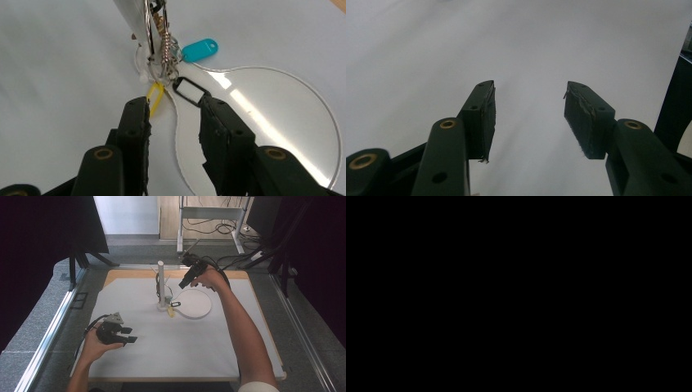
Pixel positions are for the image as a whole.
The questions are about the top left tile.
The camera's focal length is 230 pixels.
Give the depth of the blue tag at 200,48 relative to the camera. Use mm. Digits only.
275
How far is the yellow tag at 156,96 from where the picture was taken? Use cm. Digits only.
28.2
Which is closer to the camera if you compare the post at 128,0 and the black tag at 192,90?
post
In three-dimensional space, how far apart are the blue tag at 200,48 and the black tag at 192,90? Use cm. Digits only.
5.0
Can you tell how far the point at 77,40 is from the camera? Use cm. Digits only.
30.4
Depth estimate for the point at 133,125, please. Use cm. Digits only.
8.0
